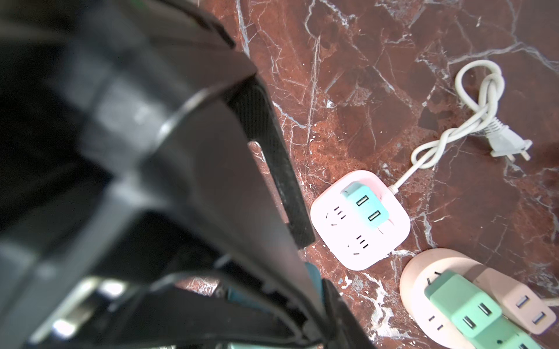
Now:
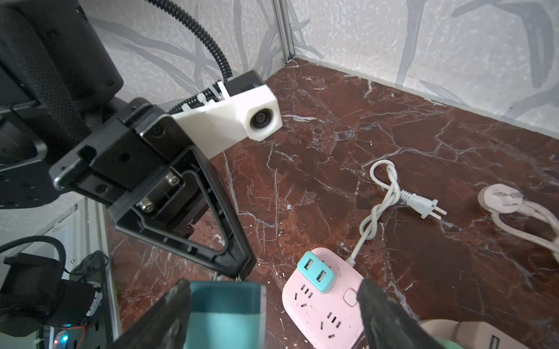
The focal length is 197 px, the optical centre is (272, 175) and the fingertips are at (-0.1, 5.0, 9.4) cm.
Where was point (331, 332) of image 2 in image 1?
[356, 250]
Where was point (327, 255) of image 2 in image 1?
[371, 180]
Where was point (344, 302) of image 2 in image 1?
[377, 229]
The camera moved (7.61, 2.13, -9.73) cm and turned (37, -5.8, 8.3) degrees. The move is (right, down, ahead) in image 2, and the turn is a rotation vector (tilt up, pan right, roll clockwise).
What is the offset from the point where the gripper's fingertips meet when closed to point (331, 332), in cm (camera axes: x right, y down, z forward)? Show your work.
Match in image 1: (356, 250)
Lens distortion: small
Corrected for the turn = (356, 250) rotated by (-37, 5.8, -8.3) degrees = (489, 473)
Parallax in x = 489 - 331 = 158 px
Pixels from centre = 489 - 272 = 217 px
Depth = (focal length * move right - pixels from centre * move ahead) / parallax = (197 * 7.61 - 217 * (-9.73)) / 158 = (1499.17 - (-2111.41)) / 158 = 3610.58 / 158 = 22.9 cm
Right of the camera: about 6.8 cm
Down from the camera: about 17.1 cm
Offset = (right, down, depth) - fingertips = (6.8, 17.1, 22.9) - (-0.1, 5.0, 9.4) = (6.9, 12.1, 13.5) cm
Between the fingers? no
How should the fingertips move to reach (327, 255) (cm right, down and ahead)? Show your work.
Match in image 1: (371, 180)
Lens distortion: small
Corrected for the turn = (371, 180) rotated by (-37, 5.8, -8.3) degrees = (438, 313)
Parallax in x = 438 - 327 = 111 px
Pixels from centre = 438 - 272 = 166 px
Depth = (focal length * move right - pixels from centre * move ahead) / parallax = (197 * 7.61 - 166 * (-9.73)) / 111 = (1499.17 - (-1615.18)) / 111 = 3114.35 / 111 = 28.1 cm
Right of the camera: about 7.8 cm
Down from the camera: about 10.6 cm
Offset = (right, down, depth) - fingertips = (7.8, 10.6, 28.1) - (-0.1, 5.0, 9.4) = (7.9, 5.6, 18.7) cm
Between the fingers? no
